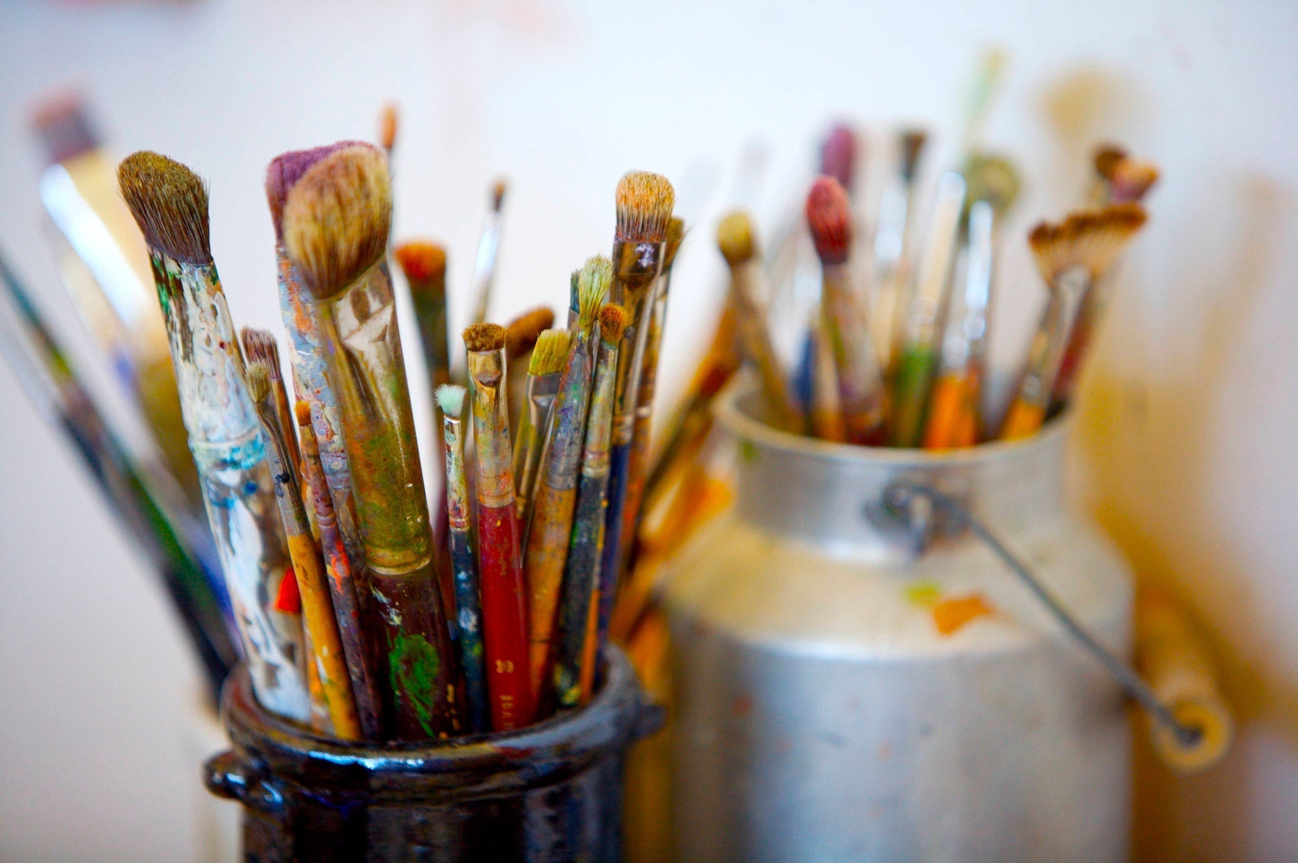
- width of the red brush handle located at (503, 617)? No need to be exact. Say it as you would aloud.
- one centimetre
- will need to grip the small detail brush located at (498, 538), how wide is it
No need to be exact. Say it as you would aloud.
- one centimetre
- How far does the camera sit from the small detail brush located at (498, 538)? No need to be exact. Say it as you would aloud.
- forty centimetres
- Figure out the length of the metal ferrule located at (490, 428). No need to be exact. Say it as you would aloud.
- four centimetres
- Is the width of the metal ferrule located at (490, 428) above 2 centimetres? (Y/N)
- N
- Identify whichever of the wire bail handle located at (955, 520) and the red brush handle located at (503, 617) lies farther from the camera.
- the wire bail handle
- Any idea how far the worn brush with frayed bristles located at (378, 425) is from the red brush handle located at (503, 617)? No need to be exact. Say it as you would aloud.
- six centimetres
